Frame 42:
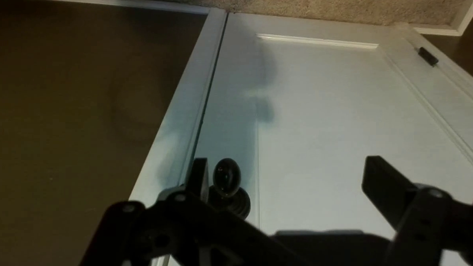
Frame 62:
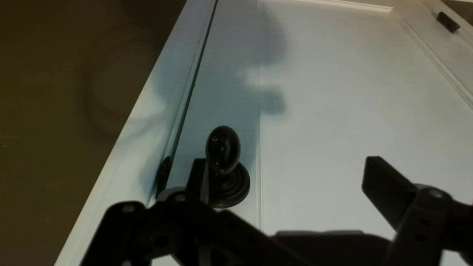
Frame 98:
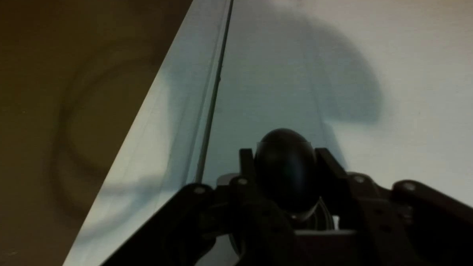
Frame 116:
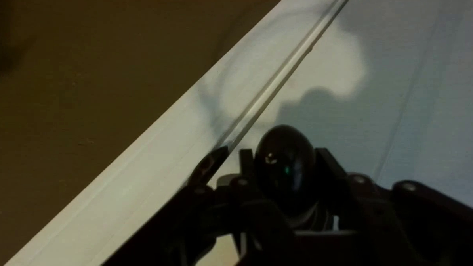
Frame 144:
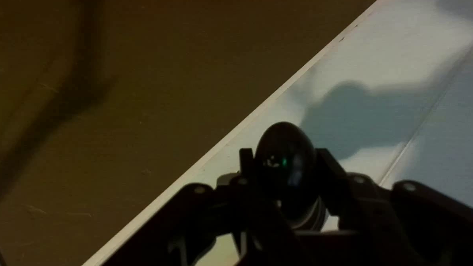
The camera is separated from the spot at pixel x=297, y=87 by 407 mm.
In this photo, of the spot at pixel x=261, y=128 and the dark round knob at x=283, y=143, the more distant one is the spot at pixel x=261, y=128.
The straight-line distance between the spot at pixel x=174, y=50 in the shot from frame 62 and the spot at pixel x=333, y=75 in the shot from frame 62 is 277 mm.
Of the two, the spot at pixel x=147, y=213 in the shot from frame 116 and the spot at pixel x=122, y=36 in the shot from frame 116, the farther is the spot at pixel x=122, y=36 in the shot from frame 116.
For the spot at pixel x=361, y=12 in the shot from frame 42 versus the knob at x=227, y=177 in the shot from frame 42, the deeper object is the spot at pixel x=361, y=12 in the shot from frame 42.
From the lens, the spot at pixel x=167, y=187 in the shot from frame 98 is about 212 mm away.
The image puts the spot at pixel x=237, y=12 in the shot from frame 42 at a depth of 1085 mm.
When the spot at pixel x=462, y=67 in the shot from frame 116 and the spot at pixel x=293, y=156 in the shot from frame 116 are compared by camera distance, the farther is the spot at pixel x=462, y=67 in the shot from frame 116.
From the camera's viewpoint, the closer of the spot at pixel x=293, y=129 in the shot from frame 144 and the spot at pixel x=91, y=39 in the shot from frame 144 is the spot at pixel x=293, y=129 in the shot from frame 144.
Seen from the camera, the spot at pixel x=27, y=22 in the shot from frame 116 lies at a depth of 369 mm.
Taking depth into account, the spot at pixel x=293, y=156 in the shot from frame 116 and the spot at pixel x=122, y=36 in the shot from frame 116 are 286 mm apart.
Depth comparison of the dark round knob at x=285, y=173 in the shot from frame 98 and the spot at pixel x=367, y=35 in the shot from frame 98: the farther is the spot at pixel x=367, y=35 in the shot from frame 98.
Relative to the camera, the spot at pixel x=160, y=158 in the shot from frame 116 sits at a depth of 244 mm.
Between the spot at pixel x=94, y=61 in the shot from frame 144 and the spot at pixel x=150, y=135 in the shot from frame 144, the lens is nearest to the spot at pixel x=150, y=135 in the shot from frame 144.
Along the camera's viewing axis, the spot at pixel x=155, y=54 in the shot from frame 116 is 322 mm out.
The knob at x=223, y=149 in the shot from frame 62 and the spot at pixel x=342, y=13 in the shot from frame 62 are 632 mm apart.
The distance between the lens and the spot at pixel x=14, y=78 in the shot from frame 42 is 588 mm.
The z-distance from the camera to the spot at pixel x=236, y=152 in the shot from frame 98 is 234 mm.
